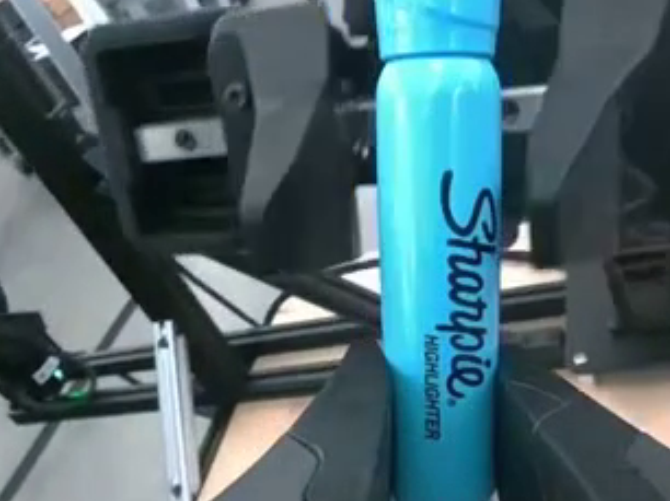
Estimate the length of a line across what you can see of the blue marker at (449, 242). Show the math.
Real size ≈ 1.5 cm
Opposite edges: (382, 242), (498, 242)
Size in the image = 498 - 382 = 116 px
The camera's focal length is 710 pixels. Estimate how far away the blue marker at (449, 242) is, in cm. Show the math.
Depth = focal length · real size / size in the image = 710 · 1.5 / 116 = 9.2 cm
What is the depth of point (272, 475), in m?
0.066
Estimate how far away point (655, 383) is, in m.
0.469
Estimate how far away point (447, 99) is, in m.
0.087
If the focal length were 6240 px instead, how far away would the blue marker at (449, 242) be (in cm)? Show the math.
Depth = focal length · real size / size in the image = 6240 · 1.5 / 116 = 80.7 cm
